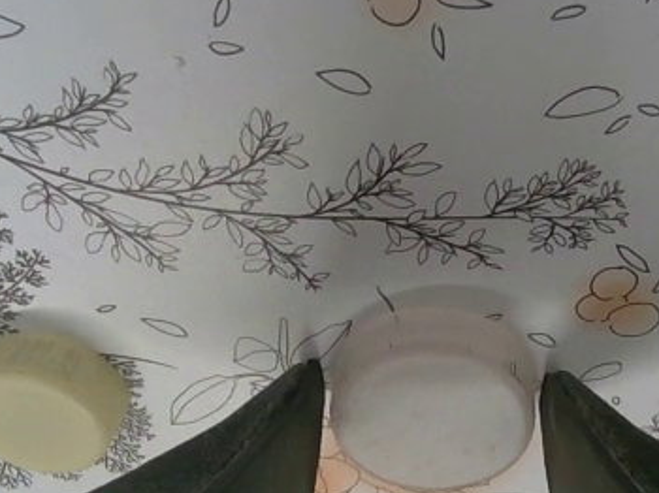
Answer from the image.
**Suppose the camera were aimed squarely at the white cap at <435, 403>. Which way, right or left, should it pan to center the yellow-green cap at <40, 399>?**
left

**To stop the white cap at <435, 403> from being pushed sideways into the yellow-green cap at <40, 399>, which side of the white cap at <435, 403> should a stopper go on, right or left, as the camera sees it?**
left

